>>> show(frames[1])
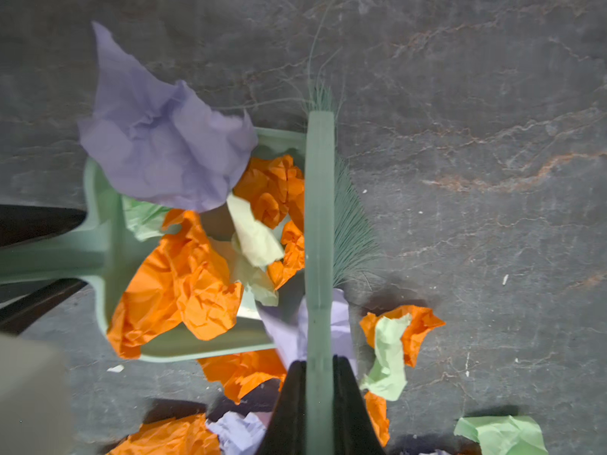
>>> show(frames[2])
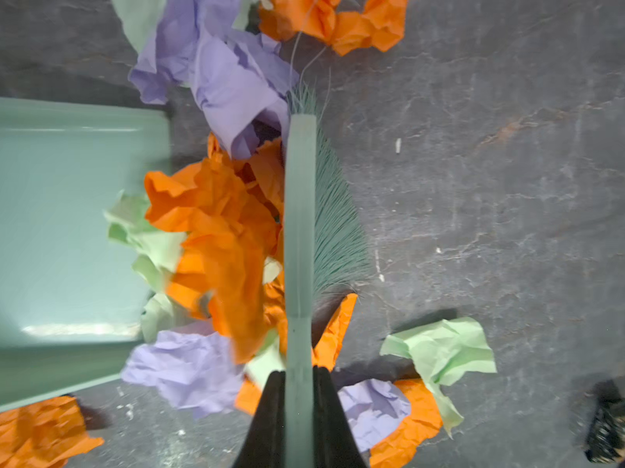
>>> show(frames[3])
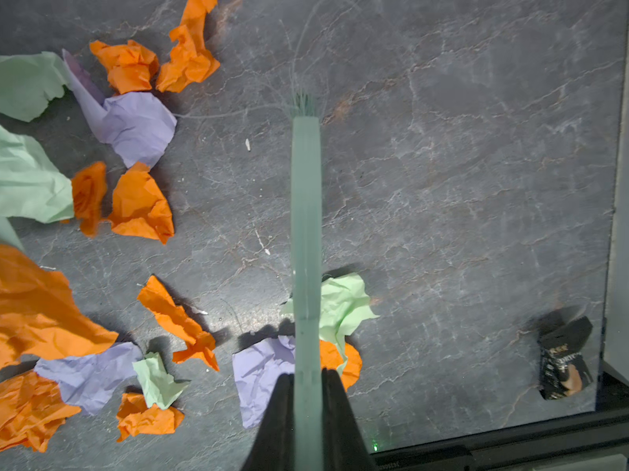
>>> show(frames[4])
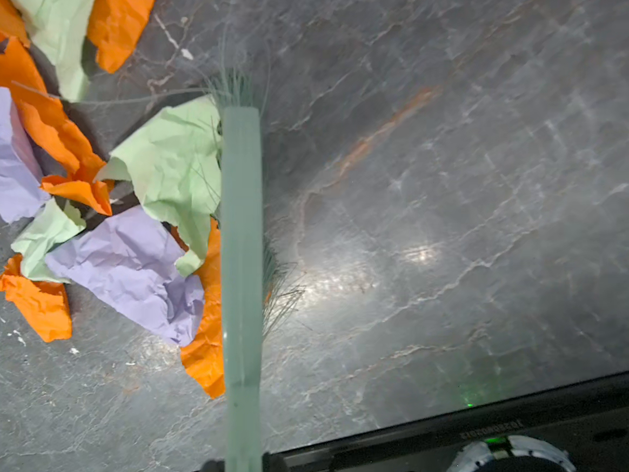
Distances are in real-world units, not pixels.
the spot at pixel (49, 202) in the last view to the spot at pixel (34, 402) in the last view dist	6 inches.
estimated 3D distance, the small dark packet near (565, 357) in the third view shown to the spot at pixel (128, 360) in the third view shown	17 inches.
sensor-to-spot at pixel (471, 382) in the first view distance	9 inches.
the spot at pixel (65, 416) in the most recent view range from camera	9 inches.
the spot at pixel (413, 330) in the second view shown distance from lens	8 inches.
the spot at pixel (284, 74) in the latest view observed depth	7 inches.
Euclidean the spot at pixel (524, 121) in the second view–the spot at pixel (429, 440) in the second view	11 inches.
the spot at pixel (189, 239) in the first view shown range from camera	6 inches.
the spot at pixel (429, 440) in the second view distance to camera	10 inches.
